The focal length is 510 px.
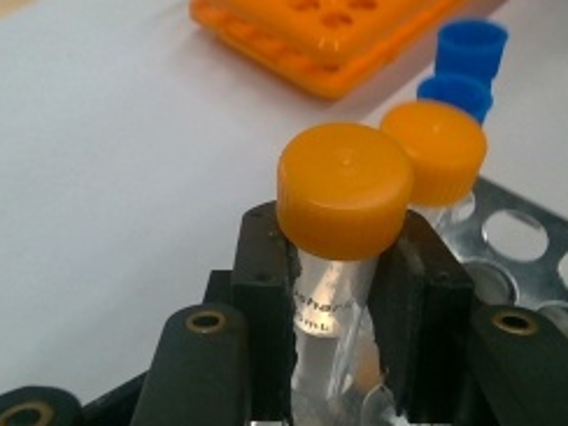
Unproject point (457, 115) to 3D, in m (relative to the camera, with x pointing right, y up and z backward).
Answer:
(0.028, 0.016, -0.084)

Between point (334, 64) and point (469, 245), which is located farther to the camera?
point (334, 64)

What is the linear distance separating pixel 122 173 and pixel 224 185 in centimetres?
5.5

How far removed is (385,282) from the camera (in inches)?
3.51

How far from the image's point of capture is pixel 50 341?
20.6cm

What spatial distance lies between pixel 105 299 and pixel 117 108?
127 mm

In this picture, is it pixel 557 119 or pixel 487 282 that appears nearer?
pixel 487 282

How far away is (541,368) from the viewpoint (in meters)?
0.064

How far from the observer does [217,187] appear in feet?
0.855

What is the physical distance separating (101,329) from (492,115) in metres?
0.243

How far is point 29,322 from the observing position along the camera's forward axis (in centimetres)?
21.1

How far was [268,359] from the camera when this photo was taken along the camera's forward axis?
0.080 m

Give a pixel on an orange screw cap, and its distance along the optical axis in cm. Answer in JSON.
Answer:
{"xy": [345, 192], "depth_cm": 7.4}

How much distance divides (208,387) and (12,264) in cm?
20.4

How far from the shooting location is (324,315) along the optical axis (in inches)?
3.65

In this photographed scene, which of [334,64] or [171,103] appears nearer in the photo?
[334,64]

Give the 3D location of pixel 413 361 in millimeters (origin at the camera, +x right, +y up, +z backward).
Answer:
(21, -24, -80)

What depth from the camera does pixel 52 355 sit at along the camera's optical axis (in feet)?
0.663
